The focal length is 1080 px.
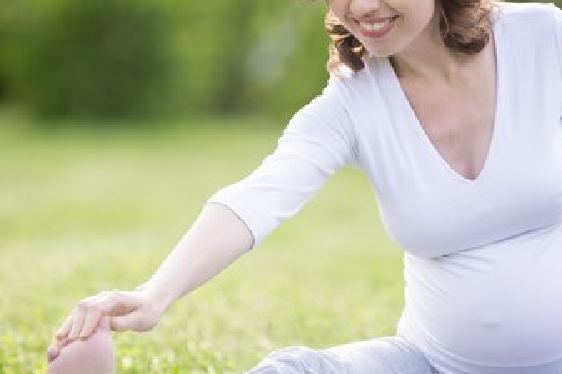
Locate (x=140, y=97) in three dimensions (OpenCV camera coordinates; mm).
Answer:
(-3681, -2348, 28360)

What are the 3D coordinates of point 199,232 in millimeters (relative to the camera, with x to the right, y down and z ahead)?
(-262, 147, 3476)

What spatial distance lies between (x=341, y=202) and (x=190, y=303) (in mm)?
9755

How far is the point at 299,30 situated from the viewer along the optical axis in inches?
1416

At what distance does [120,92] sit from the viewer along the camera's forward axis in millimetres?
28010

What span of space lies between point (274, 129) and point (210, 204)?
27.4 metres

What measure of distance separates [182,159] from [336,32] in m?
17.8

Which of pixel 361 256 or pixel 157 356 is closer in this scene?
pixel 157 356

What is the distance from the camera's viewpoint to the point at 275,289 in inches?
317

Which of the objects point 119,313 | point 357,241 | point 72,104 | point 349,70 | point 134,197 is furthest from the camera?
point 72,104

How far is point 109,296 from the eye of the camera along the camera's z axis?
10.4 feet

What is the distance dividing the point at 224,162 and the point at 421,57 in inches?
703

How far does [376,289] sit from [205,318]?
7.29 ft

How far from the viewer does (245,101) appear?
37.6 meters

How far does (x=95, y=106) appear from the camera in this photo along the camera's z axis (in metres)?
27.8

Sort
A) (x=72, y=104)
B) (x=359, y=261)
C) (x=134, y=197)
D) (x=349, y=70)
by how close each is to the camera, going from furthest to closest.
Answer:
(x=72, y=104), (x=134, y=197), (x=359, y=261), (x=349, y=70)

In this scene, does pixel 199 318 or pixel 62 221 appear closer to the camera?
pixel 199 318

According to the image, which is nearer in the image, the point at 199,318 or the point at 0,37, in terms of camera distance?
the point at 199,318

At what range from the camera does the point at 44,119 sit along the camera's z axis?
2816 centimetres

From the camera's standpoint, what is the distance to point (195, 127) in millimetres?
29097

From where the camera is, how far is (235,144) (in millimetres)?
25767

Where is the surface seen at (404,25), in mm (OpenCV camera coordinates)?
(415, -542, 3601)

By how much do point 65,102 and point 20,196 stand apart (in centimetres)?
1369
